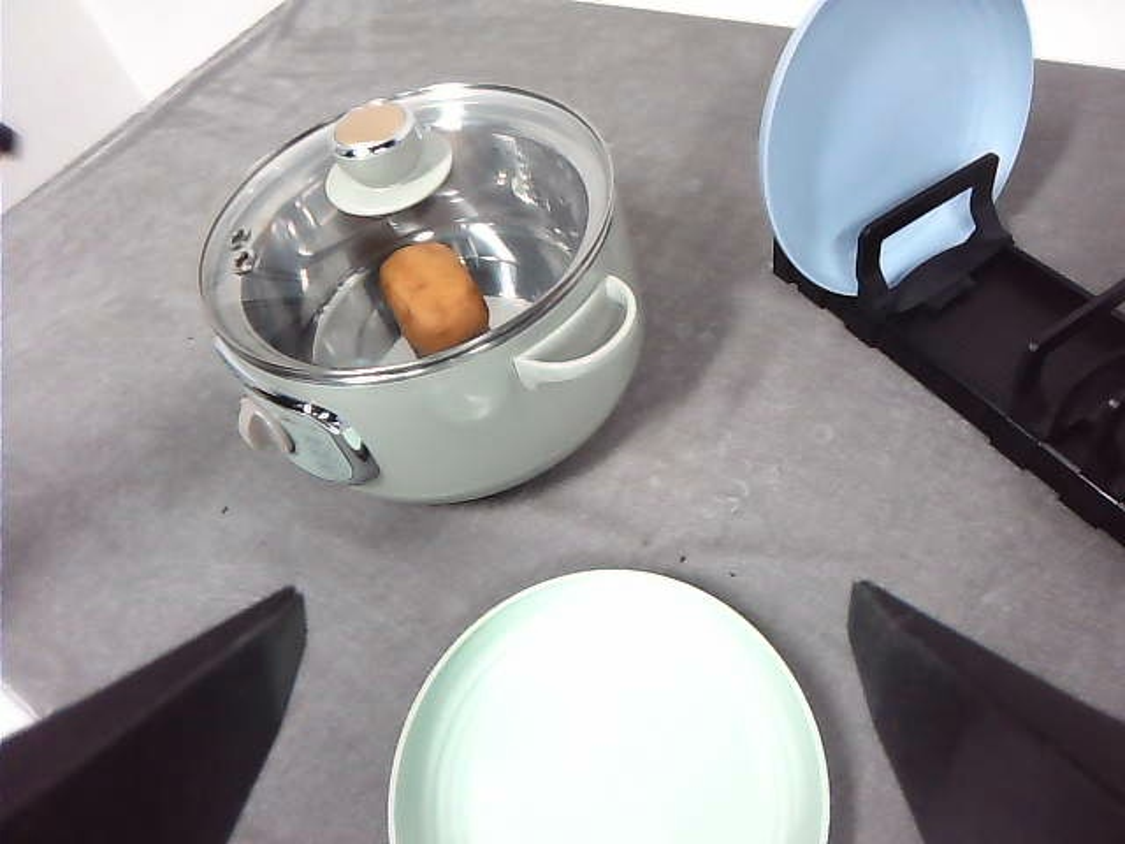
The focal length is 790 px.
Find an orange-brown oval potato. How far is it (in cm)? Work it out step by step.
Location: (435, 292)
Endpoints: (395, 314), (470, 276)
Apparent size = √((470 - 395)² + (314 - 276)²) = 84 px
True size ≈ 5.1 cm
Depth = focal length × true size / apparent size = 790 × 5.1 / 84 = 48.0 cm
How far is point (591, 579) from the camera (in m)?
0.43
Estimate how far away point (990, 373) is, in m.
0.47
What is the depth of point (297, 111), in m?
0.81
